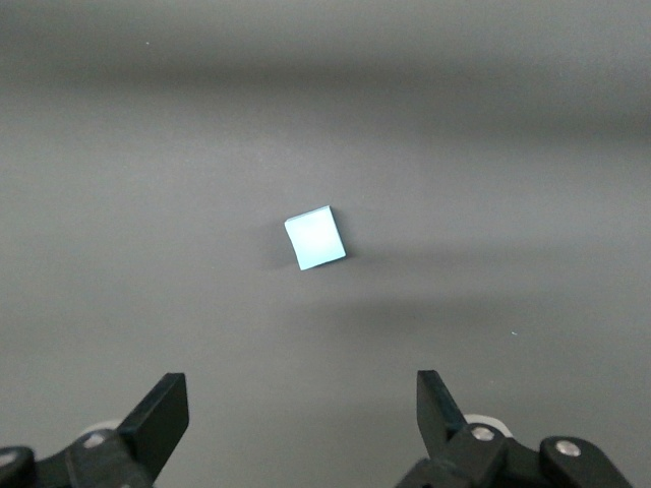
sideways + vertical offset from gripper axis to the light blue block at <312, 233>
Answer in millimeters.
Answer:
9 millimetres to the left, 53 millimetres up
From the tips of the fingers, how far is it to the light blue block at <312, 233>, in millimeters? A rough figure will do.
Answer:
approx 322 millimetres
